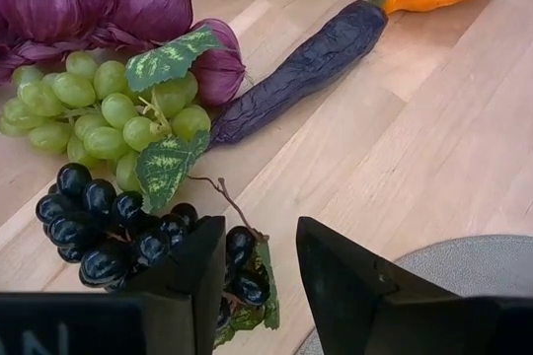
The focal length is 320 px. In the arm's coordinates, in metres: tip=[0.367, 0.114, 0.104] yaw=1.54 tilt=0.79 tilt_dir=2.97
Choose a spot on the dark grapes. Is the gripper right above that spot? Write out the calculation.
Dark grapes: pixel (104, 237)
Going straight down, the gripper lands at: (230, 269)
Gap right in the image ≈ -0.071 m
Gap up in the image ≈ 0.016 m
Image right, in the arm's axes = (cos(yaw), sin(yaw)) = (cos(1.54), sin(1.54)) = (0.031, 1.000)
Image up, in the arm's axes = (-sin(yaw), cos(yaw)) = (-1.000, 0.031)
Move = gap right × image right + gap up × image up = -0.071 × (0.031, 1.000) + 0.016 × (-1.000, 0.031) = (-0.018, -0.071) m
New position = tip + move = (0.367, 0.114) + (-0.018, -0.071) = (0.349, 0.043) m
Length of the move = √((-0.018)² + (-0.071)²) = 0.073 m
Lined up (within 0.02 m)? 0.073 ≥ 0.02, so no
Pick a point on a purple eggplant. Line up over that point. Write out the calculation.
Purple eggplant: pixel (307, 68)
Going straight down, the gripper lands at: (230, 269)
Gap right in the image ≈ 0.054 m
Gap up in the image ≈ 0.140 m
Image right, in the arm's axes = (cos(yaw), sin(yaw)) = (cos(1.54), sin(1.54)) = (0.031, 1.000)
Image up, in the arm's axes = (-sin(yaw), cos(yaw)) = (-1.000, 0.031)
Move = gap right × image right + gap up × image up = 0.054 × (0.031, 1.000) + 0.140 × (-1.000, 0.031) = (-0.138, 0.058) m
New position = tip + move = (0.367, 0.114) + (-0.138, 0.058) = (0.229, 0.172) m
Length of the move = √((-0.138)² + 0.058²) = 0.150 m
Already lined up (within 0.02 m)? 0.150 ≥ 0.02, so no
